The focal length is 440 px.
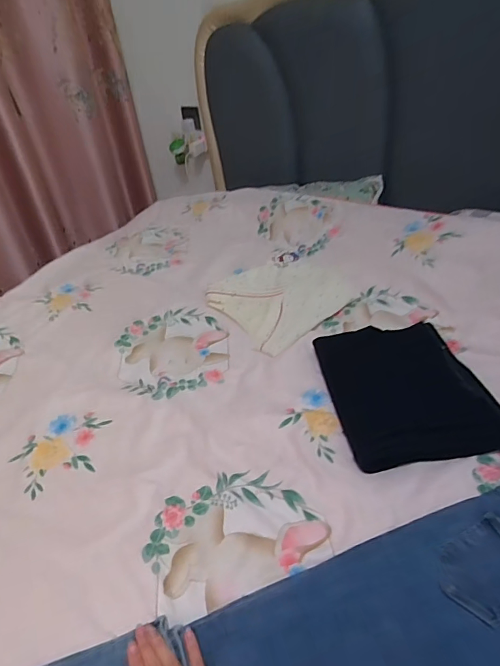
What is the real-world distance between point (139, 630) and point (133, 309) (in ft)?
2.289

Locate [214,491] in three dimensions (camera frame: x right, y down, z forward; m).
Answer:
(-0.053, 0.239, 0.669)

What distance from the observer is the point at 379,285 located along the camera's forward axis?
101.0cm

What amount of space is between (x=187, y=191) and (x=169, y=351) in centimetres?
114.4

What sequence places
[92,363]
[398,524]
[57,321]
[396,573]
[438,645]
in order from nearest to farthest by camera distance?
[438,645] → [396,573] → [398,524] → [92,363] → [57,321]

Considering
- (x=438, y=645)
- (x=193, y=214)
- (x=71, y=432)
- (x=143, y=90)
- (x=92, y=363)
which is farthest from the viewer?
(x=143, y=90)

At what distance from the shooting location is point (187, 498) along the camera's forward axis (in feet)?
2.169

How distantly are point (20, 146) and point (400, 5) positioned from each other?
4.077 feet

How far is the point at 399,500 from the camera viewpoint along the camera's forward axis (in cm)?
65.1

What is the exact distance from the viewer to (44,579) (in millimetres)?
584

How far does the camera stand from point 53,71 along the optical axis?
5.014 ft

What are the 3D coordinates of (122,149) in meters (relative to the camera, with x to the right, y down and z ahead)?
(-0.538, -0.778, 1.877)

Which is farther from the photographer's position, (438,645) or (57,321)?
(57,321)

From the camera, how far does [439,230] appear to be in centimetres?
100.7

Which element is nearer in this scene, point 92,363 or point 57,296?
point 92,363

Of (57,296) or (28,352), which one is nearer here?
(28,352)

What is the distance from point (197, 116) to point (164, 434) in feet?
4.363

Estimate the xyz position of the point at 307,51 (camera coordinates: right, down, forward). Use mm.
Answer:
(166, -813, 1278)

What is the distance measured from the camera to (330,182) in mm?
1404

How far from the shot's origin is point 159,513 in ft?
2.119

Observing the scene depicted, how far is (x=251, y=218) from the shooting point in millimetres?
1351

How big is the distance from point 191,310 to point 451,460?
24.63 inches

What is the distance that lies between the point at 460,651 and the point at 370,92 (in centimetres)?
131.7
